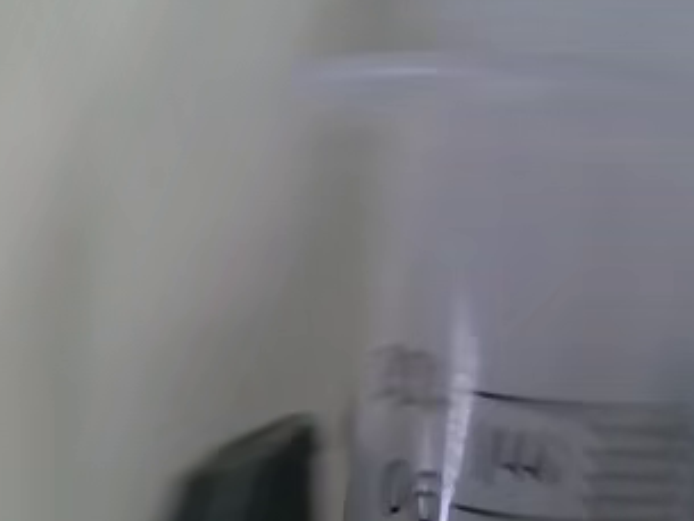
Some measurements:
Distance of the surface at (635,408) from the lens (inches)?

3.0 in

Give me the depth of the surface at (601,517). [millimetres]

75 mm

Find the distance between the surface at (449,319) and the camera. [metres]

0.084 m

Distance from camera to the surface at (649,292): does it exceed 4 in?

no

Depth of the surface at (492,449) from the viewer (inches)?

3.0 in

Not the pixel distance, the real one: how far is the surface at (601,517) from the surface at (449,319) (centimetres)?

2.3 cm

